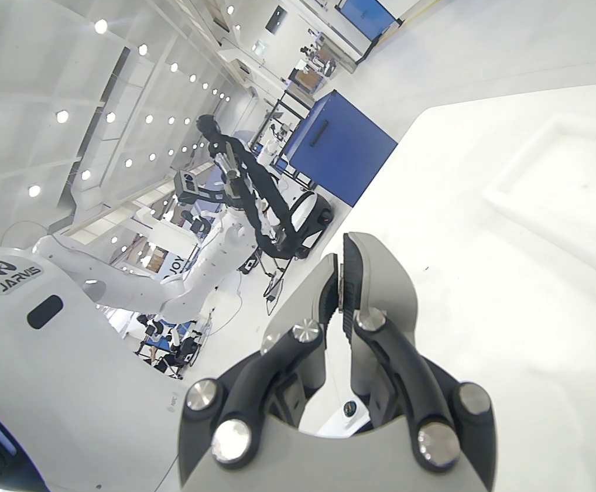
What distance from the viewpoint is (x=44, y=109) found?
4.234 m

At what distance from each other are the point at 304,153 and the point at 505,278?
1.138 meters

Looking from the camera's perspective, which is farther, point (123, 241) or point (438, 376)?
point (123, 241)

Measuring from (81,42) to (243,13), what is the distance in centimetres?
350.4

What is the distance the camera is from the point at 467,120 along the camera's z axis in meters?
0.596

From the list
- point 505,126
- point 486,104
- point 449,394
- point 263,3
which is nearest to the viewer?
point 449,394

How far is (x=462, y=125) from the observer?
0.603 meters

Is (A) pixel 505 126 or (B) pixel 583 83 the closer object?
(A) pixel 505 126

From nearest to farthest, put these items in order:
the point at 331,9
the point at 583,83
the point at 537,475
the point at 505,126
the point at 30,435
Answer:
the point at 537,475, the point at 30,435, the point at 505,126, the point at 583,83, the point at 331,9

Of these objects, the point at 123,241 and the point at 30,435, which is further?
the point at 123,241

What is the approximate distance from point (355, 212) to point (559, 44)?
1.547 meters

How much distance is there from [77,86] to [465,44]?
5.509 meters

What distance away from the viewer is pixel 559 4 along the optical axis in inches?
54.79

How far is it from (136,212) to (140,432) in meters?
6.680

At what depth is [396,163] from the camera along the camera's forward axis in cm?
80.3

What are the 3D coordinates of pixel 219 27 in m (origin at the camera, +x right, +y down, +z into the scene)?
(-1.747, -4.865, 6.329)

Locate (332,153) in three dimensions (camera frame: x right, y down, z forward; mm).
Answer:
(171, -448, 1360)

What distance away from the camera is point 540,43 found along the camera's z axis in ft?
4.593

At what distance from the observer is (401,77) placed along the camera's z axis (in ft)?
10.537

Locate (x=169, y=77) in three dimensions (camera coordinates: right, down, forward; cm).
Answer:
(-270.4, -358.0, 611.5)

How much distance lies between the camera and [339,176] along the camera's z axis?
139.6 cm

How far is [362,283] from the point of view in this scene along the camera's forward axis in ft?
0.315

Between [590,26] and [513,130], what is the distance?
150.5 cm
